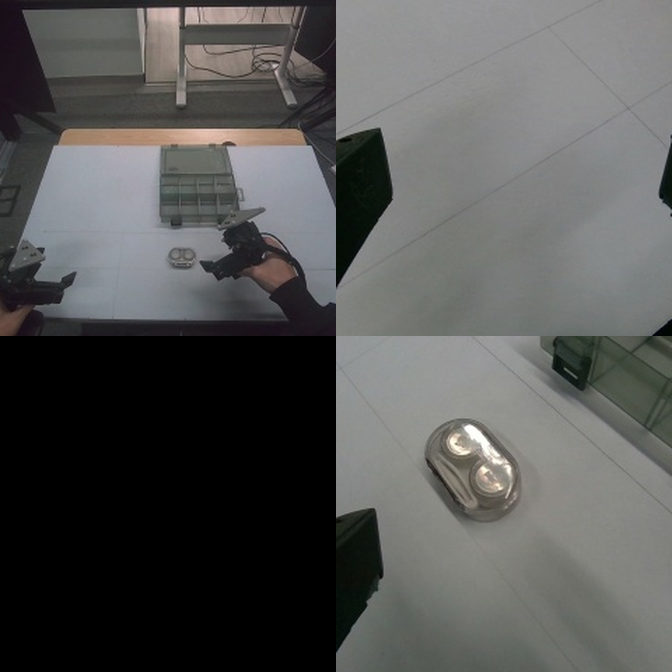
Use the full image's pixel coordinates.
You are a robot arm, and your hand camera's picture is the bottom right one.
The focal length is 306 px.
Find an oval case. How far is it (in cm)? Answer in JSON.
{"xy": [476, 469], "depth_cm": 16.7}
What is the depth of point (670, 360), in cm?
19.8
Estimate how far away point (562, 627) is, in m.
0.151
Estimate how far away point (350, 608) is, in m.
0.074
